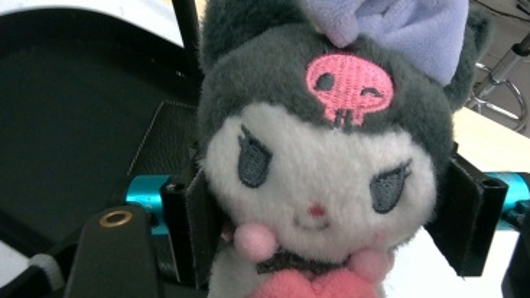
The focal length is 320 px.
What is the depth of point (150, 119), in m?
0.223
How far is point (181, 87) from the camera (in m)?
0.237
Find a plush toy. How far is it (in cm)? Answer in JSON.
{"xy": [325, 112], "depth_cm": 7.2}
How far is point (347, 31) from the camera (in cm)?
7.7
